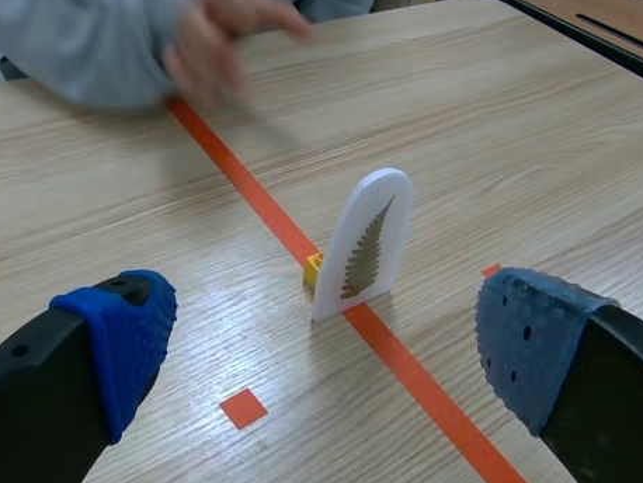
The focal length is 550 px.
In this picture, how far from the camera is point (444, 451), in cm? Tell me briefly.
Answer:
In this image, the depth of point (444, 451) is roughly 30.9 cm.
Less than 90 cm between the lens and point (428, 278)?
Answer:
yes
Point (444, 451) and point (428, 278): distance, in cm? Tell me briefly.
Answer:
The 3D distance between point (444, 451) and point (428, 278) comes to 13.2 cm.
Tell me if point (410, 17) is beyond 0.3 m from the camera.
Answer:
yes
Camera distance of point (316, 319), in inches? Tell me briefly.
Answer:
The estimated depth of point (316, 319) from the camera is 14.1 in.
